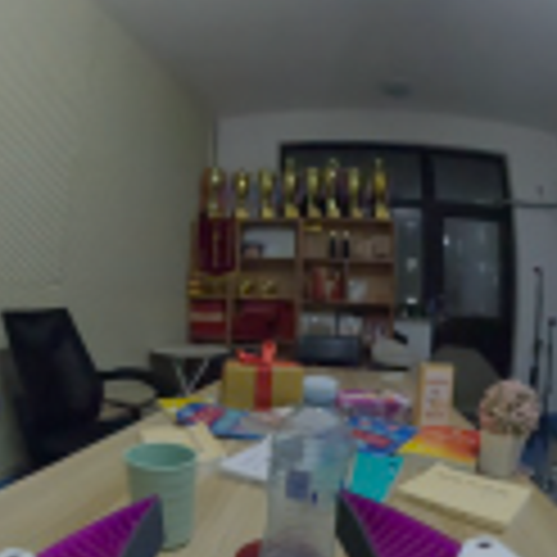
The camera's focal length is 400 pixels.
Would the spot at pixel <246, 436> be farther from the viewpoint than the spot at pixel <405, 142>? (yes/no) No.
What depth does the camera see the spot at pixel <178, 120> at? Give it in meters. 3.25 m.
distance camera the spot at pixel <396, 65>
Give it in meters. 2.80 m.
What's the camera depth reading for the spot at pixel <264, 314>? Give it in meters. 3.47 m.
What's the distance between the spot at pixel <396, 65> and the spot at pixel <246, 436>? Give it in meters. 3.12 m.
depth of the spot at pixel <269, 79>
Give it in meters. 3.22 m.
what is distance between the spot at pixel <264, 314> and the spot at pixel <264, 101>
Give it in meters. 2.10 m.
Need depth of the spot at pixel <264, 101> from the camera. Give it in meters. 3.67 m.
